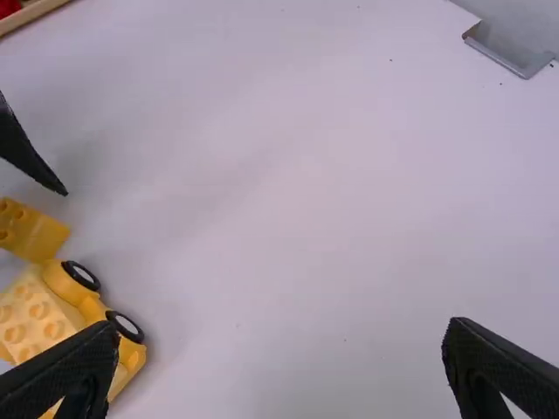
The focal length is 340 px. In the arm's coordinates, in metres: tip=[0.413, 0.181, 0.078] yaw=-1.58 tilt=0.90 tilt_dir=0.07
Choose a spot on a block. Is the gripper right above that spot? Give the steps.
Block: at (31, 235)
Where the gripper would land: (304, 358)
Error right in the picture ≈ -0.182 m
Error up in the picture ≈ 0.076 m
Picture right, in the arm's axes = (cos(yaw), sin(yaw)) = (cos(-1.58), sin(-1.58)) = (-0.009, -1.000)
Picture up, in the arm's axes = (-sin(yaw), cos(yaw)) = (1.000, -0.009)
Move = error right × picture right + error up × picture up = -0.182 × (-0.009, -1.000) + 0.076 × (1.000, -0.009) = (0.078, 0.181) m
Goal = tip + move = (0.413, 0.181) + (0.078, 0.181) = (0.491, 0.362) m
Distance to move = √(0.078² + 0.181²) = 0.197 m
Lined up (within 0.02 m)? 0.197 ≥ 0.02, so no
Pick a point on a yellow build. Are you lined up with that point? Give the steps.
Yellow build: at (51, 301)
Where the gripper would land: (304, 358)
Error right in the picture ≈ -0.137 m
Error up in the picture ≈ 0.028 m
Picture right, in the arm's axes = (cos(yaw), sin(yaw)) = (cos(-1.58), sin(-1.58)) = (-0.009, -1.000)
Picture up, in the arm's axes = (-sin(yaw), cos(yaw)) = (1.000, -0.009)
Move = error right × picture right + error up × picture up = -0.137 × (-0.009, -1.000) + 0.028 × (1.000, -0.009) = (0.029, 0.137) m
Goal = tip + move = (0.413, 0.181) + (0.029, 0.137) = (0.442, 0.318) m
Distance to move = √(0.029² + 0.137²) = 0.140 m
Lined up (within 0.02 m)? 0.140 ≥ 0.02, so no
